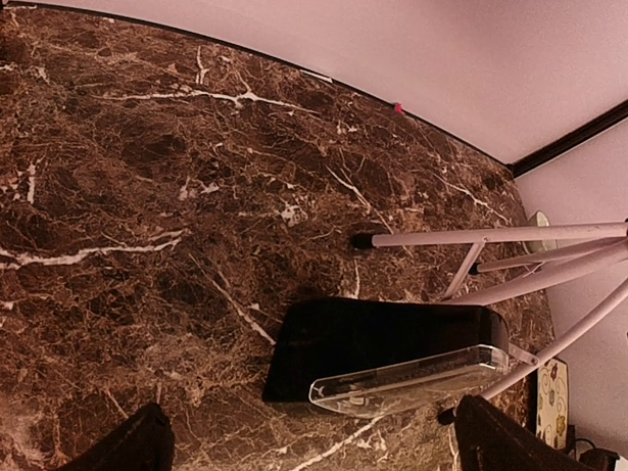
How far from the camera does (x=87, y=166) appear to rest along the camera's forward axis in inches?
10.72

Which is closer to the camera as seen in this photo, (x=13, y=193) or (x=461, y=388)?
(x=461, y=388)

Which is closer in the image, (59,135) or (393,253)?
(59,135)

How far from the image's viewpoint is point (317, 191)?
0.416 m

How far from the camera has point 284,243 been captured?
0.364 m

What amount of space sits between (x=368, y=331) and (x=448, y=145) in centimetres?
54.3

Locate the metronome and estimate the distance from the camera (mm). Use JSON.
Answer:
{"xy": [383, 339], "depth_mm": 229}

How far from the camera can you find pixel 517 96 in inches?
23.87

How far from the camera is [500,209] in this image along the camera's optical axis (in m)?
0.706

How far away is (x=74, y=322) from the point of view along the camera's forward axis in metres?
0.226

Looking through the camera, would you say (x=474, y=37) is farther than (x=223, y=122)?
Yes

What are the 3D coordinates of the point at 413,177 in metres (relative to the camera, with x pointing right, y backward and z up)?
(0.158, -0.541, 0.093)

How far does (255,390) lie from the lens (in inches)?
11.46

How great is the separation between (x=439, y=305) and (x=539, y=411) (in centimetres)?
56.1

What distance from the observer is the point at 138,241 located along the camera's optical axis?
0.919 ft

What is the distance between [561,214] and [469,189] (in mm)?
384

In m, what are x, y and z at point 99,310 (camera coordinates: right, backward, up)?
(-0.173, -0.242, -0.060)

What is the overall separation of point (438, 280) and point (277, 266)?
26.0 centimetres
